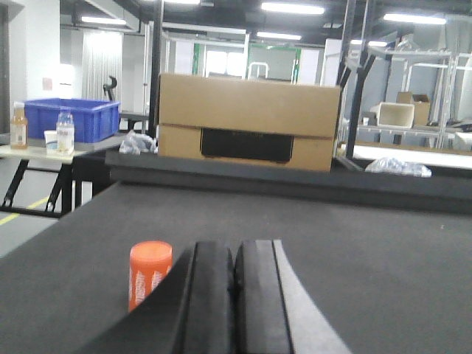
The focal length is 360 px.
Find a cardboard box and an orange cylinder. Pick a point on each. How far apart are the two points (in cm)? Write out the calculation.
Cardboard box: pixel (226, 119), depth ~ 93.0 cm
Orange cylinder: pixel (150, 256), depth ~ 39.0 cm
Difference across the image ~ 22.0 cm
Depth difference = 93.0 - 39.0 = 54.0 cm
Total distance = sqrt(difference across the image**2 + depth difference**2) = sqrt(22.0**2 + 54.0**2) = 58.3 cm
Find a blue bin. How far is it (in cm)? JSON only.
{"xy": [96, 117], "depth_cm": 156.9}
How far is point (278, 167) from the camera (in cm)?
92.9
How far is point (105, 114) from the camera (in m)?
1.702
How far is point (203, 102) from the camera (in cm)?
92.4
